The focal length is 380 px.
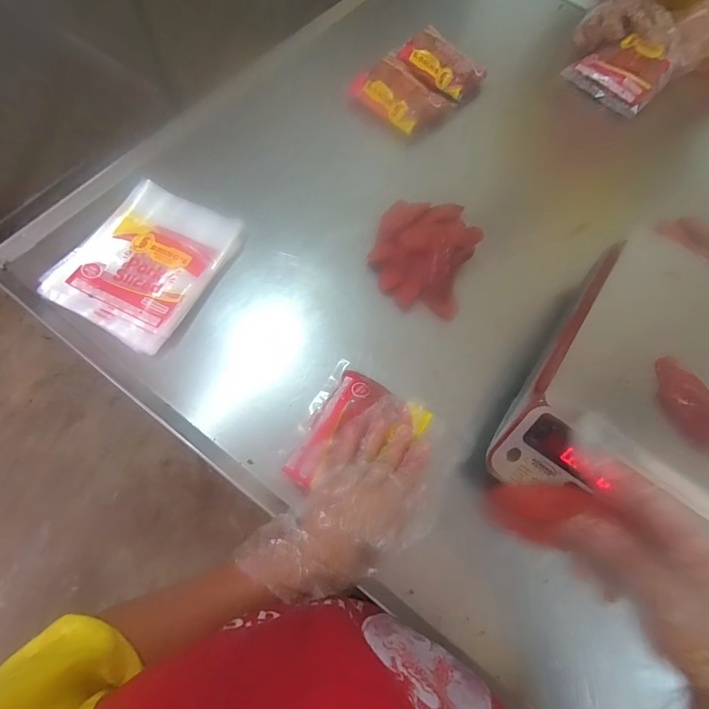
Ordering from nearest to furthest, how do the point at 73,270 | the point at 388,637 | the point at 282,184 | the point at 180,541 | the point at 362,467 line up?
the point at 388,637
the point at 362,467
the point at 73,270
the point at 282,184
the point at 180,541

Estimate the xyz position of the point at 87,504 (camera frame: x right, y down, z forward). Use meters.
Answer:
(-0.814, 0.459, 1.166)

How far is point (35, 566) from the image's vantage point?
1.096m

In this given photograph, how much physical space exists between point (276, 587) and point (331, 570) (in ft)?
0.140

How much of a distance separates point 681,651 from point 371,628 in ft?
0.599

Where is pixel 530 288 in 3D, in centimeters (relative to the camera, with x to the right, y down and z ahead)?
(55.0, -20.6, 119.1)

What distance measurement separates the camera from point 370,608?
0.290 metres

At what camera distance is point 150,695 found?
190 mm

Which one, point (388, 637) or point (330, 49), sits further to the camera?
point (330, 49)

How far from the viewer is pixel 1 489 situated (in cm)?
117.9

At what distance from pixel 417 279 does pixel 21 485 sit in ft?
4.615

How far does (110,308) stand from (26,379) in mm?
1165

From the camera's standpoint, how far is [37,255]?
0.510m

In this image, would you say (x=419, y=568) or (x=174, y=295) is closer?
(x=419, y=568)

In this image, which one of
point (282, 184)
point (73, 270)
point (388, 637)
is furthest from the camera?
point (282, 184)

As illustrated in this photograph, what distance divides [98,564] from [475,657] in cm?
116.1

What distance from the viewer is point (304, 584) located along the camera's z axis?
0.280 metres

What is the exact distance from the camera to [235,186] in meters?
0.594

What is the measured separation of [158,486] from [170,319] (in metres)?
0.945

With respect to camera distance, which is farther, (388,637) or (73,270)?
(73,270)

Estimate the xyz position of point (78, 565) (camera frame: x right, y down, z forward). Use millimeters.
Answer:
(-784, 600, 1085)

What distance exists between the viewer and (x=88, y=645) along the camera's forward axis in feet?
0.764

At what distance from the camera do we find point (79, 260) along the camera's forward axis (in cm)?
46.8
